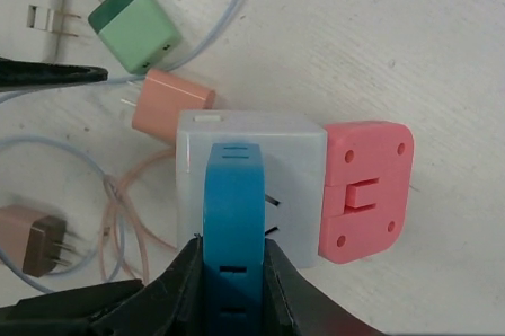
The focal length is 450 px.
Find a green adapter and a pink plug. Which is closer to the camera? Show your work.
Green adapter: at (130, 20), depth ≈ 27.2 cm
Pink plug: at (370, 153), depth ≈ 20.2 cm
Comparison: 20.2 < 27.2
Closer: pink plug
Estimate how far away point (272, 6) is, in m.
0.286
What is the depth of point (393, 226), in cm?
22.4
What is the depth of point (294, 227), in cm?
17.6
